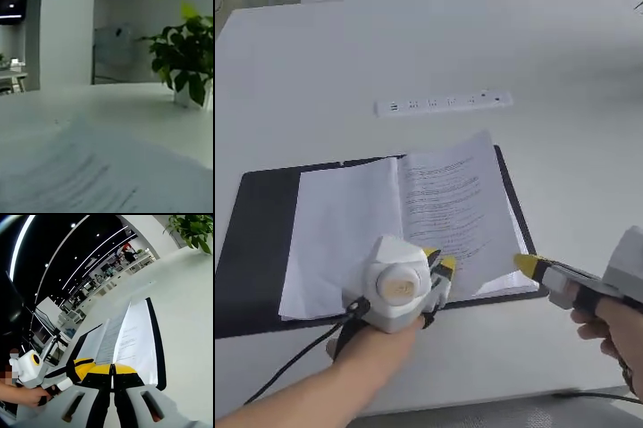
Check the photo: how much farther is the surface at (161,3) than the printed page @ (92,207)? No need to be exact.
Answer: roughly 267 centimetres
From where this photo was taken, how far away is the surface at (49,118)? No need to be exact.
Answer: roughly 58 centimetres
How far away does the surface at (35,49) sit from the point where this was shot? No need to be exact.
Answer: roughly 274 centimetres
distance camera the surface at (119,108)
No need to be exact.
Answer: roughly 70 centimetres
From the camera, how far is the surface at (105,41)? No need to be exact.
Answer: roughly 352 centimetres
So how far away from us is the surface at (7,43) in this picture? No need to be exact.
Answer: roughly 619 centimetres
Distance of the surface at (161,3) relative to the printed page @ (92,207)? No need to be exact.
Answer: roughly 316 centimetres
